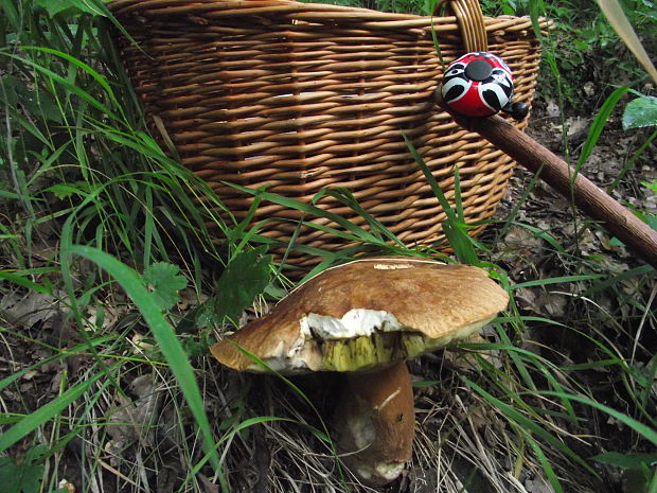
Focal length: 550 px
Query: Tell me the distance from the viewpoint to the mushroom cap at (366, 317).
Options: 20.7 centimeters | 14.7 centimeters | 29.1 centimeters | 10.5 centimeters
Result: 29.1 centimeters
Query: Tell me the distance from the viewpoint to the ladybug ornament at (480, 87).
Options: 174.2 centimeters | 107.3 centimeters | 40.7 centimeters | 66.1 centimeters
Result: 40.7 centimeters
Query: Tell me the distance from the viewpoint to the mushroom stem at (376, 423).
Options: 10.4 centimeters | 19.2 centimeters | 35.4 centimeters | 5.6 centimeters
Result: 35.4 centimeters
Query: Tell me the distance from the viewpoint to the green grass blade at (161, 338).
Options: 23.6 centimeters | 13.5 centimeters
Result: 23.6 centimeters
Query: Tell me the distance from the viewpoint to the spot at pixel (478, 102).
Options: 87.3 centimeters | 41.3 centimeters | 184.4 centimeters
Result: 41.3 centimeters
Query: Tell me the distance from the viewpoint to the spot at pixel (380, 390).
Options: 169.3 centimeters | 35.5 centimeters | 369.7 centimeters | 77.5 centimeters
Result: 35.5 centimeters
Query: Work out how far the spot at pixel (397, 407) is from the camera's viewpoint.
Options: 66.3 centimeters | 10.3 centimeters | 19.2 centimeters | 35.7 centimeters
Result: 35.7 centimeters
